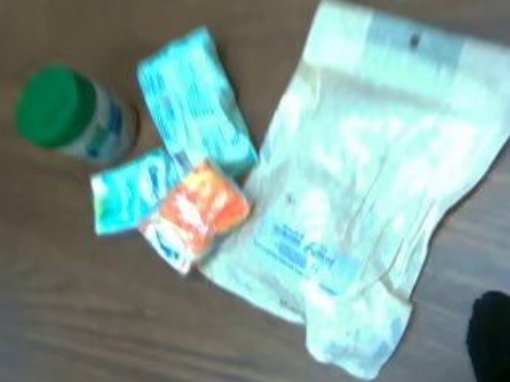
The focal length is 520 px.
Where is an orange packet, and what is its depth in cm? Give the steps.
Location: (204, 207)
Opposite edges: (160, 252), (231, 181)
Size in the image = √((231 - 160)² + (252 - 181)²) = 100 px
Real size ≈ 7.3 cm
Depth = focal length × real size / size in the image = 520 × 7.3 / 100 = 38.0 cm
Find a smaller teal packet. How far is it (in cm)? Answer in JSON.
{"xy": [137, 183], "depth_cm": 42.1}
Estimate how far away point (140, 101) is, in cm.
48.1
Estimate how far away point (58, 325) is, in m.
0.453
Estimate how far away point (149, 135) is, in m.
0.465
